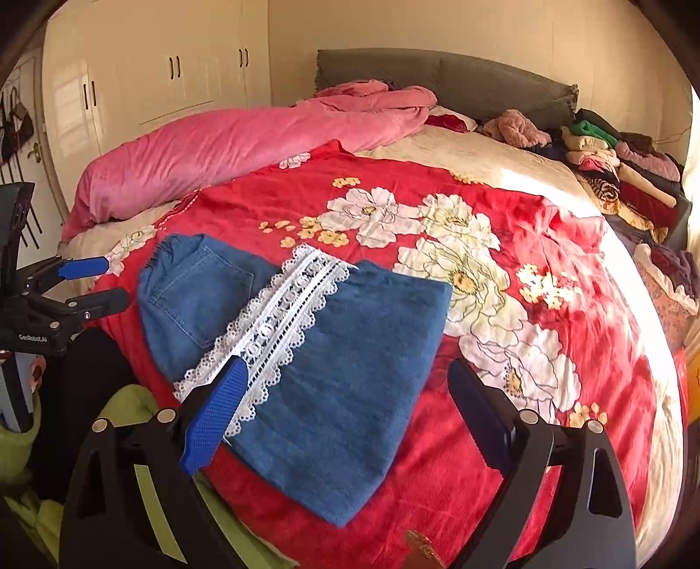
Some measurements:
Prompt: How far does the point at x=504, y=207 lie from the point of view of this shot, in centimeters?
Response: That's 43.8 cm.

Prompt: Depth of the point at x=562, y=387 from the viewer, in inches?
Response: About 7.4 in from the camera.

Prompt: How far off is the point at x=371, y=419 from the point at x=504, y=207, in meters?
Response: Estimated: 0.459 m.

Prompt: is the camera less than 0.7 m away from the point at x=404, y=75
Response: no

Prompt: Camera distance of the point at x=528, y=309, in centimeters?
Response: Depth: 27.1 cm.

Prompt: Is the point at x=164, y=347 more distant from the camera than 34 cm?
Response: no

